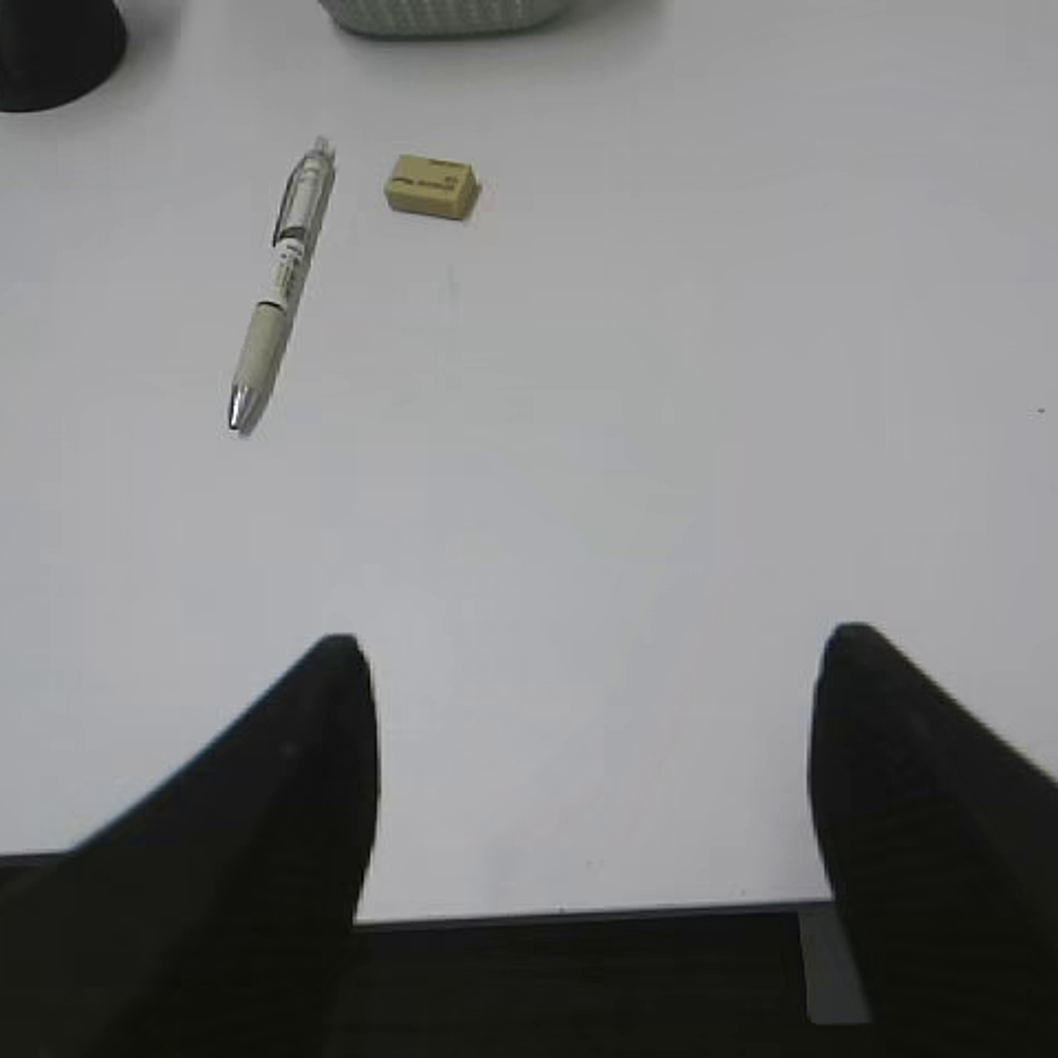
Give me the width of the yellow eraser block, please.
Something like 2.2 cm.
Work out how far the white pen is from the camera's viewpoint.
I'd estimate 44.6 cm.
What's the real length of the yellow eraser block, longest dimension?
Looks like 3.5 cm.
